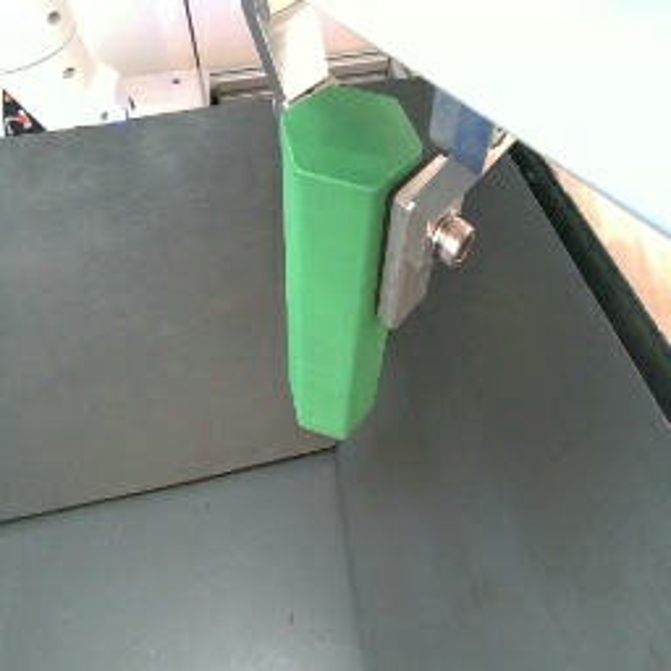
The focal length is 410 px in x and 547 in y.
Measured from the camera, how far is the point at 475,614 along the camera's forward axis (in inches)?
8.82

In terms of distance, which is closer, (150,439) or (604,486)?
(604,486)

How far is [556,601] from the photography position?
199mm

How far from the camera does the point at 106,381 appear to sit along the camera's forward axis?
30.7 centimetres

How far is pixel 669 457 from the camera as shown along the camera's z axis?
0.601ft

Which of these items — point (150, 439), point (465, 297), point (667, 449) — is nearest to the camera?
point (667, 449)

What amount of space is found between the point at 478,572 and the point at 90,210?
12.20 inches

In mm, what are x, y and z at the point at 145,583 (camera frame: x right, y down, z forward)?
(-134, 135, 299)

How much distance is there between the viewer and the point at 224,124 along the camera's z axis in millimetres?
293

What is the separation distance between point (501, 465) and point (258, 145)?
22.8cm

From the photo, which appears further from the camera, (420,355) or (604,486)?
(420,355)

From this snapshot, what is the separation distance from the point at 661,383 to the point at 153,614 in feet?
1.090

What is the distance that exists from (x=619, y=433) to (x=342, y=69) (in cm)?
63.8

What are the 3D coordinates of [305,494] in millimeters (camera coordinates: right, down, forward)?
(-18, 93, 329)

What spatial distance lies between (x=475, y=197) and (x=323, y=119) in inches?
8.00

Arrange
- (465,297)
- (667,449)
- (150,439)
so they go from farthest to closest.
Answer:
(150,439)
(465,297)
(667,449)

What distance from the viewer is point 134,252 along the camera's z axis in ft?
0.976

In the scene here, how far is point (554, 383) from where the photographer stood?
0.743ft

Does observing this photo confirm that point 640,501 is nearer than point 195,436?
Yes

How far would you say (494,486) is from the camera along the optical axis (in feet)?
0.773

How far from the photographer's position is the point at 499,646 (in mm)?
212

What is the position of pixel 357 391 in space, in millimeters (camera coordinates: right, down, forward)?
(13, 18, 181)

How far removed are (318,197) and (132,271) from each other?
22.1cm
